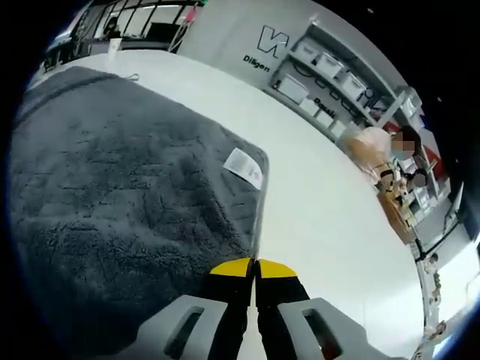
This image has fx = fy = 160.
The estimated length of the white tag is 48 millimeters.
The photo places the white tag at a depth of 187 millimeters.
